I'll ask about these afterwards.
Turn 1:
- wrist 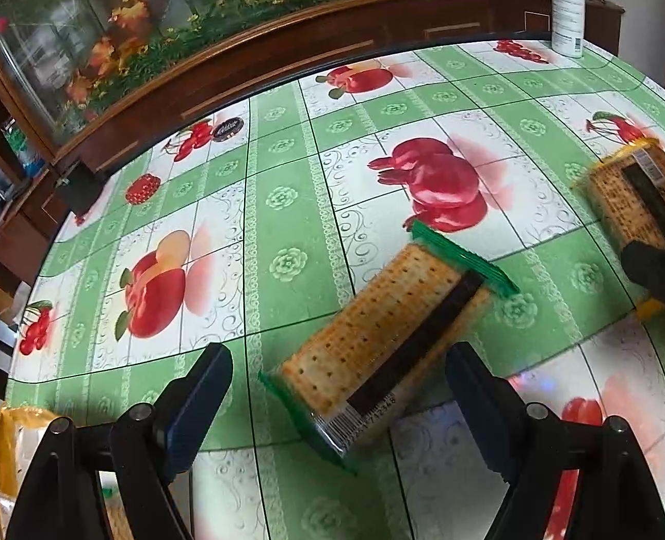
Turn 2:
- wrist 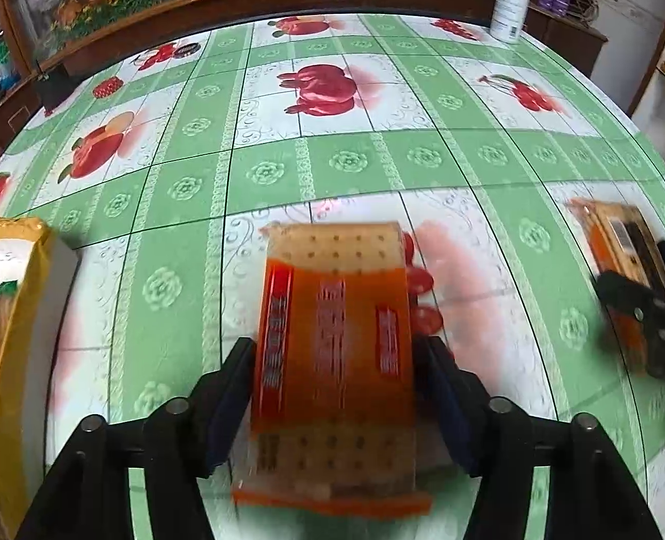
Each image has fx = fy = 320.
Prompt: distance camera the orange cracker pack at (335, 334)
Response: It's 11.2cm away.

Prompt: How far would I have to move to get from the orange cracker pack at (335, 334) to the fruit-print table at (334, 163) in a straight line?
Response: That's roughly 10.8cm.

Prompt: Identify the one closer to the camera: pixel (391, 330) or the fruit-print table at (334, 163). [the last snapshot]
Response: The closer one is pixel (391, 330).

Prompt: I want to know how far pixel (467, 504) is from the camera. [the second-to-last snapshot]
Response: Depth: 9.1cm.

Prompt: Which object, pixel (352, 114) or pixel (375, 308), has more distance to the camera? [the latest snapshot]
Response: Pixel (352, 114) is farther.

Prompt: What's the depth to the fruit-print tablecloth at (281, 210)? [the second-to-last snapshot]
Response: About 20.6cm.

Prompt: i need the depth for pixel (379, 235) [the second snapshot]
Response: 13.4cm or so.

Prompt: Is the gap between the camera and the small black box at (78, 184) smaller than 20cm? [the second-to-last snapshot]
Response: No.

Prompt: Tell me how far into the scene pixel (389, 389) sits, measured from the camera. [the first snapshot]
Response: Pixel (389, 389) sits about 10.9cm away.

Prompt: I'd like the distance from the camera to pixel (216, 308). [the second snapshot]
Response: About 13.6cm from the camera.

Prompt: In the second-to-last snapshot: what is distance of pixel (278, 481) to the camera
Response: Depth: 11.5cm.

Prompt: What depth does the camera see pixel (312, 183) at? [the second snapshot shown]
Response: Around 17.0cm.

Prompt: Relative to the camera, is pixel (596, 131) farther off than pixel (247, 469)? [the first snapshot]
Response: Yes.

